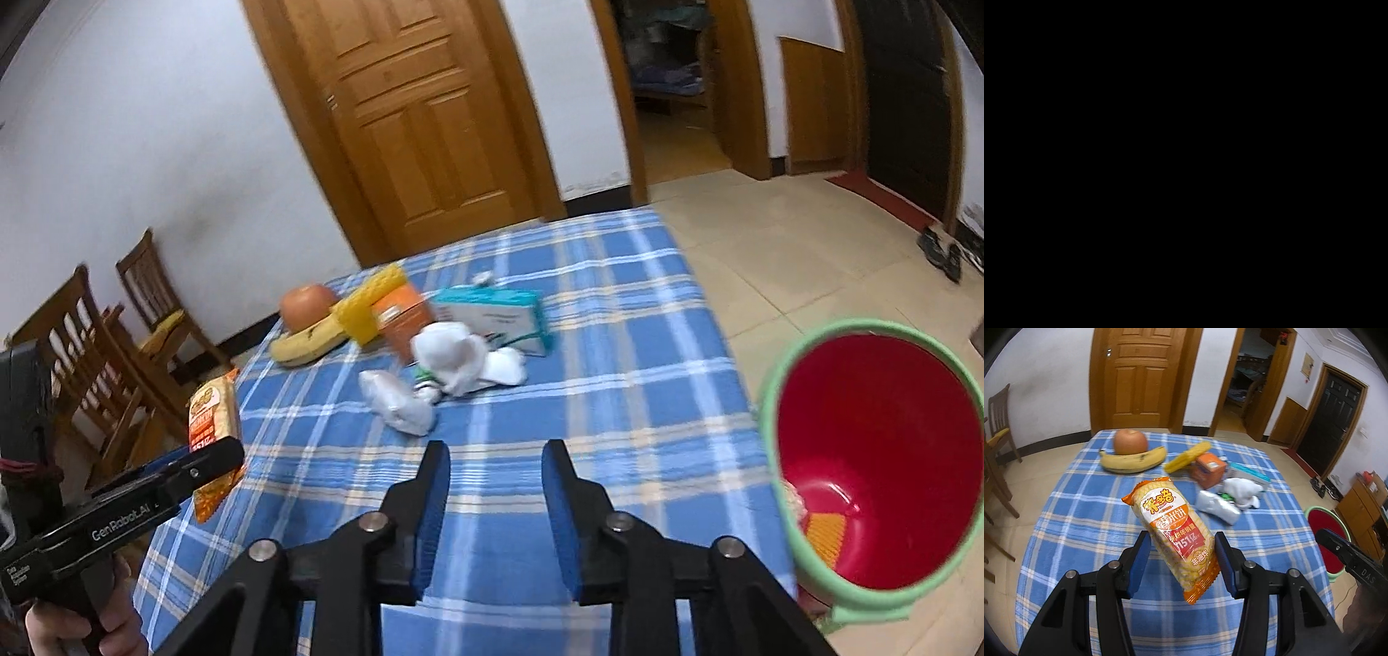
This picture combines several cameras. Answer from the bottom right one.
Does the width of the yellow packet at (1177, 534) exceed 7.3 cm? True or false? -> False
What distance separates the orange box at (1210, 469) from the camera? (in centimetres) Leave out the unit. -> 25.5
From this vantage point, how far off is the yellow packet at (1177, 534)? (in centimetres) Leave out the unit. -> 10.6
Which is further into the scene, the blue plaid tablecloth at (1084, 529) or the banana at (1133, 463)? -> banana
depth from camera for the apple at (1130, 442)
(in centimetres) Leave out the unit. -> 27.3
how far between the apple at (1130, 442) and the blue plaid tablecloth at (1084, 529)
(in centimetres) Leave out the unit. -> 17.9
